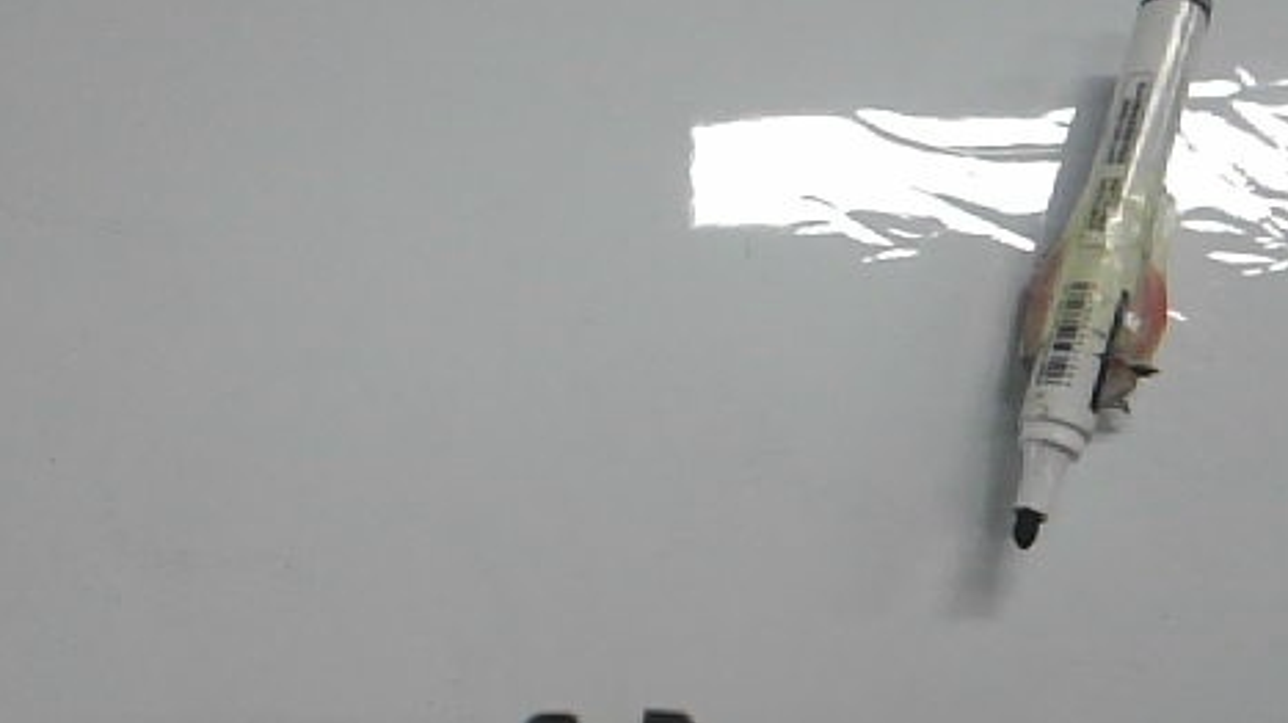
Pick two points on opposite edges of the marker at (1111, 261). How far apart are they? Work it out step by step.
Physical size ≈ 2.5 cm
Edges: (1053, 247), (1166, 275)
Size in the image = √((1166 − 1053)² + (275 − 247)²) = 116 px
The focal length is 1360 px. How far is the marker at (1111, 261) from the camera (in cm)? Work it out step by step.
Depth = focal length × physical size ÷ size in the image = 1360 × 2.5 ÷ 116 = 29.3 cm
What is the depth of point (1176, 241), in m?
0.32
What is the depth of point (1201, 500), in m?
0.30
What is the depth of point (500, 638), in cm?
28.7
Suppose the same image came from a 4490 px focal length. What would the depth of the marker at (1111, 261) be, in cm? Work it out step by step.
Depth = focal length × physical size ÷ size in the image = 4490 × 2.5 ÷ 116 = 96.8 cm
